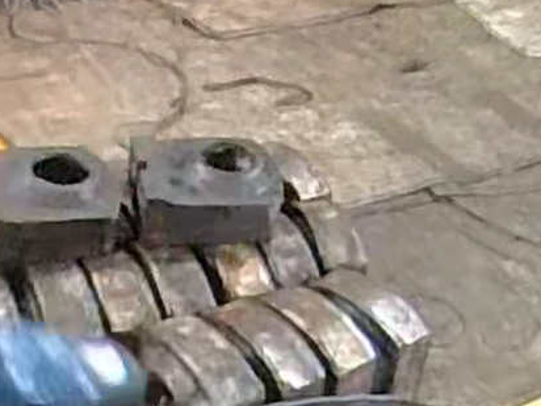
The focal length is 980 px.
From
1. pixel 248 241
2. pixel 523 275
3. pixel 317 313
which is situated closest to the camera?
pixel 317 313

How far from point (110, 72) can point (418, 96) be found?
2.364 ft

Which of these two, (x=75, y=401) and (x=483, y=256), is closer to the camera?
(x=75, y=401)

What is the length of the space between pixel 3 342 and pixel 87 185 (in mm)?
940

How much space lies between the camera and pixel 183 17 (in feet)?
8.63

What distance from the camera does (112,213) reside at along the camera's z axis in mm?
1211

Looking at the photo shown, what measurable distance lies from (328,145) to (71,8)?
89.3cm

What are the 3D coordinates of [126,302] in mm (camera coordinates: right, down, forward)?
(-178, 123, 1215)

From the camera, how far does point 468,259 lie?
5.547 ft

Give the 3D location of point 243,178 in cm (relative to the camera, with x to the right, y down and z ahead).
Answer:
(-3.6, -3.3, 130.1)

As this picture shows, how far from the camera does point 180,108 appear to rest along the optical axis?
2102 millimetres

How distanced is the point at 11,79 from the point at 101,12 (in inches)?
19.12

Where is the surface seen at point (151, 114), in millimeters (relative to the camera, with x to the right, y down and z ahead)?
(-250, -185, 2062)

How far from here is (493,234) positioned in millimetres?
1757

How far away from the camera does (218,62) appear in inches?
94.06

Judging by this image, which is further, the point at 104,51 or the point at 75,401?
the point at 104,51

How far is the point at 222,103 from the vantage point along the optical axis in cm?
216.8

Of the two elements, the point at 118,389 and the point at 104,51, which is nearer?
the point at 118,389

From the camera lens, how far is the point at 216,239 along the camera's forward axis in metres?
1.29

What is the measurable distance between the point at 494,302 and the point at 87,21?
138.0 centimetres

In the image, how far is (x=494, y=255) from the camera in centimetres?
170.3

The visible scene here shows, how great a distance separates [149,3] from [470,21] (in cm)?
91.4

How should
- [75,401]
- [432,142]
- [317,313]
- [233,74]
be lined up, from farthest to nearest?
[233,74]
[432,142]
[317,313]
[75,401]
